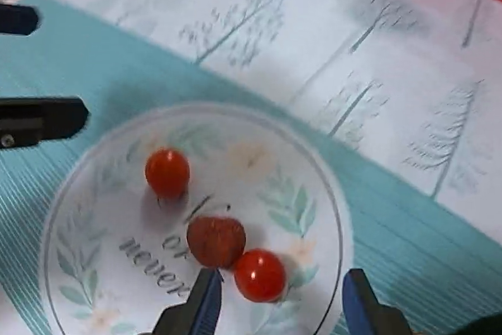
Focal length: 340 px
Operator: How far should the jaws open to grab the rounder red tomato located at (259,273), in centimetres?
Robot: 2.6
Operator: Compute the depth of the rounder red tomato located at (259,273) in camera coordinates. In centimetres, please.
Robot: 16.5
